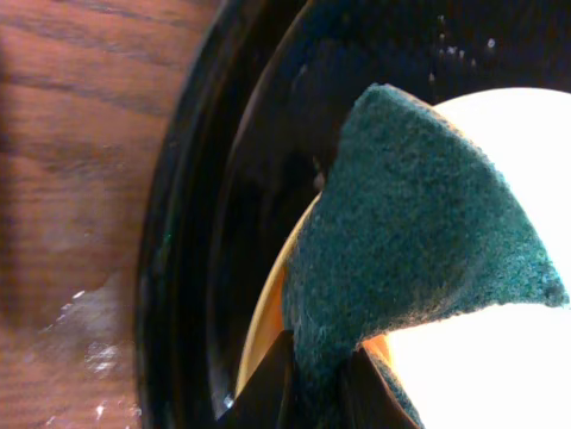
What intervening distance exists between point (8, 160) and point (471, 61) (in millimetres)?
147

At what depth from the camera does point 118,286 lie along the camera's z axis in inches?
4.50

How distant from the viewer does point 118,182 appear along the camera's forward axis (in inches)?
4.52

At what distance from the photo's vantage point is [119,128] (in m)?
0.12

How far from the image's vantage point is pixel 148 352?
0.12m

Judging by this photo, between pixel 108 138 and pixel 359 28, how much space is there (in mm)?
84

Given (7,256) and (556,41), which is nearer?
(7,256)

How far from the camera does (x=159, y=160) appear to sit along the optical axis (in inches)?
4.55

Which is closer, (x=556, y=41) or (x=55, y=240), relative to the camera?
(x=55, y=240)

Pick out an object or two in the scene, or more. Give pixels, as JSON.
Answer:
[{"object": "green sponge", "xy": [420, 227]}]

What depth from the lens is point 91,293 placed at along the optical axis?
0.371 ft

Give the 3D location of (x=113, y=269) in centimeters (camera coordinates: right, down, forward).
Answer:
(-4.9, 1.6, 11.4)

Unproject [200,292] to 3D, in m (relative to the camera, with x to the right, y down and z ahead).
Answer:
(-0.025, 0.023, 0.115)

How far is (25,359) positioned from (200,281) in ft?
0.16

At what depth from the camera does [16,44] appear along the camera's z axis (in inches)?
4.34

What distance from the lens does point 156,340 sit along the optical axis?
0.377 ft

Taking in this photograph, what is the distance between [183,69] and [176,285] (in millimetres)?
64
